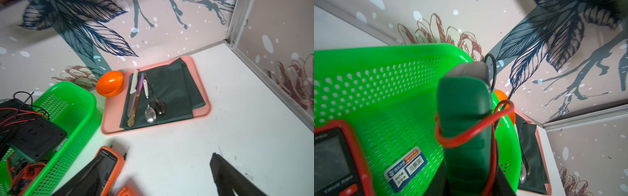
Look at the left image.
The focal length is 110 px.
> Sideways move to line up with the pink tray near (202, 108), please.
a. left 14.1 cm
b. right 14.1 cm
b.
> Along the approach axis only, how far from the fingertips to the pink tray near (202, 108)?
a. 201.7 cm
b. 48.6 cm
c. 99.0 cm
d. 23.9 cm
d.
